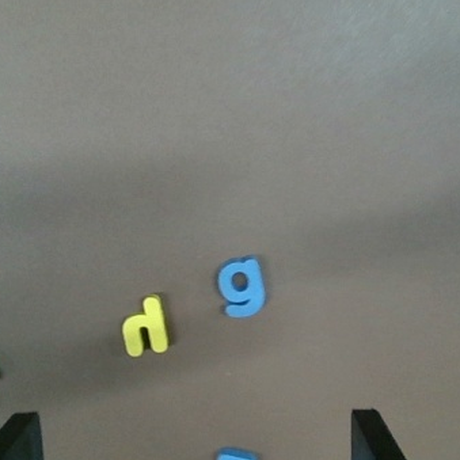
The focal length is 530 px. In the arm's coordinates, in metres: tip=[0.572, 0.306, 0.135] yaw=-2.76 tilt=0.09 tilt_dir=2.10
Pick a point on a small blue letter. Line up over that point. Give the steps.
Small blue letter: at (246, 296)
Where the gripper would land: (207, 281)
Offset right in the image: about 0.022 m
Offset up in the image: about -0.008 m
Image right, in the arm's axes = (cos(yaw), sin(yaw)) = (cos(-2.76), sin(-2.76)) = (-0.928, -0.372)
Image up, in the arm's axes = (-sin(yaw), cos(yaw)) = (0.372, -0.928)
Move = offset right * image right + offset up * image up = 0.022 * (-0.928, -0.372) + (-0.008) * (0.372, -0.928) = (-0.023, -0.001) m
Target = tip + move = (0.572, 0.306) + (-0.023, -0.001) = (0.549, 0.305) m
Distance to move = sqrt((-0.023)^2 + (-0.001)^2) = 0.023 m
Lined up before the move (within 0.02 m)? 0.023 >= 0.02, so no
